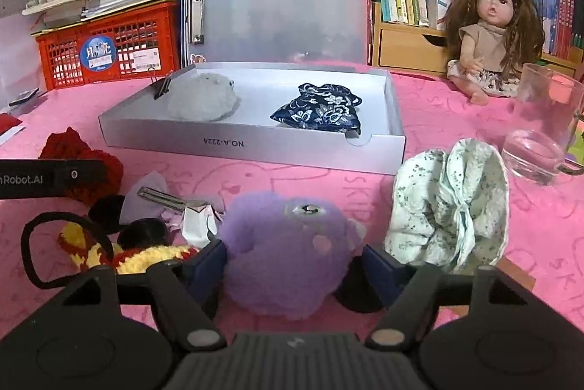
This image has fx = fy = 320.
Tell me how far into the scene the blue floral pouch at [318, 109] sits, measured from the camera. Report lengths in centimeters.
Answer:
about 28.5 cm
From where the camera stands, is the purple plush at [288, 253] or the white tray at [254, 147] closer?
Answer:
the purple plush
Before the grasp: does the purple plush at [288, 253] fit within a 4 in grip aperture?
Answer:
yes
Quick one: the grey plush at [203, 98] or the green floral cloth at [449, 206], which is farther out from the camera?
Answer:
the grey plush
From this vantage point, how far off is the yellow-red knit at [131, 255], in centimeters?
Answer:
about 14.6 cm
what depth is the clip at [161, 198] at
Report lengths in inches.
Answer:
about 7.6 in
